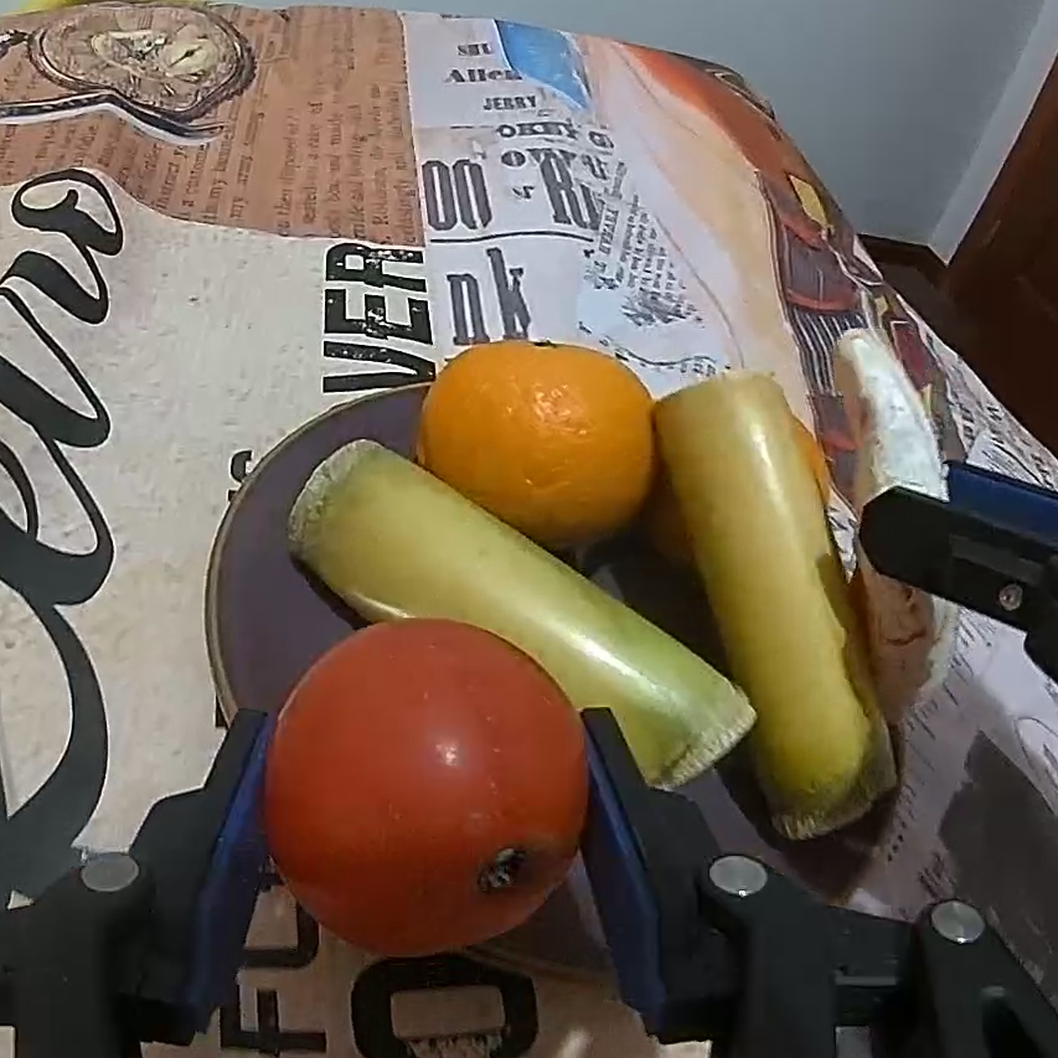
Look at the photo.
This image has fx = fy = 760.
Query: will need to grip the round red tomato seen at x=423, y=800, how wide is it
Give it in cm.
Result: 4.3 centimeters
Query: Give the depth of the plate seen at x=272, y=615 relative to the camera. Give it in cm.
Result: 17.4 centimeters
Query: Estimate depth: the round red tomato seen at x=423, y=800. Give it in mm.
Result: 87 millimeters
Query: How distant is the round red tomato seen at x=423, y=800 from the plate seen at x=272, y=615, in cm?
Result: 9.5 centimeters
